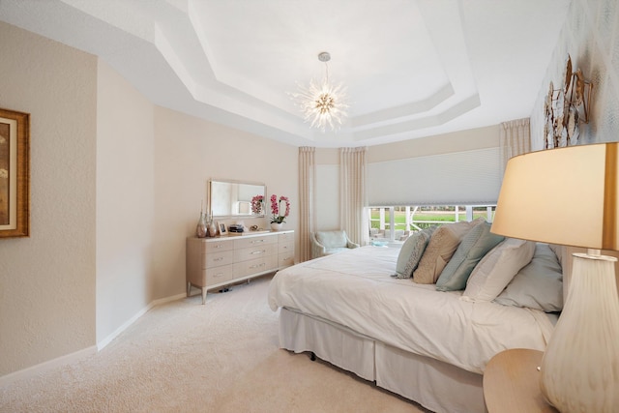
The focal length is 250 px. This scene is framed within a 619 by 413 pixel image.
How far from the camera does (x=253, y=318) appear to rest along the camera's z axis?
9.50 ft

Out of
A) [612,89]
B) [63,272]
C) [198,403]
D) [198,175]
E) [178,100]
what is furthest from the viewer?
[198,175]

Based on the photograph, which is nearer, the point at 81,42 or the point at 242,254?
the point at 81,42

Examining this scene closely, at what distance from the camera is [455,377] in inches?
58.5

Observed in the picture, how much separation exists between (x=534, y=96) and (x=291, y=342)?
390 cm

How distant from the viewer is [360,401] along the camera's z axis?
1.67 metres

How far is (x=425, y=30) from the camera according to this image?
7.90ft

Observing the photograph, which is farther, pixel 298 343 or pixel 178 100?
pixel 178 100

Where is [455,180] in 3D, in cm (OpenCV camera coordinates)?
(249, -45, 432)

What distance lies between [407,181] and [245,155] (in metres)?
3.03

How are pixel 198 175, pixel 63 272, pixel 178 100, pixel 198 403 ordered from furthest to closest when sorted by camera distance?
pixel 198 175 > pixel 178 100 > pixel 63 272 > pixel 198 403

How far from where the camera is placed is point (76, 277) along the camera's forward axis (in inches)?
83.7

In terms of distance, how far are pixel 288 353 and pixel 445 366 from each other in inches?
49.7

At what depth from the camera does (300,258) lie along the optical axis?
5.23 metres

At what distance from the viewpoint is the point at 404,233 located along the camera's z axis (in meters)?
5.02

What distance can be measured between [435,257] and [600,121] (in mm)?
1131

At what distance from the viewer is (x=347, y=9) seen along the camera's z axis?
7.10 ft

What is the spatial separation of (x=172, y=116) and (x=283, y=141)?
2.03 m

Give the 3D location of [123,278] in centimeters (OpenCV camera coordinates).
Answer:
(-193, 74, 262)

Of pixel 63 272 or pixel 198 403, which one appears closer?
pixel 198 403

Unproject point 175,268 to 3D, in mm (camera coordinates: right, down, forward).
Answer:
(-1839, 850, 3469)

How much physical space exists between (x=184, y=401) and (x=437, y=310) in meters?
1.73

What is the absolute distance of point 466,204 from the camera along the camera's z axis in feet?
13.8
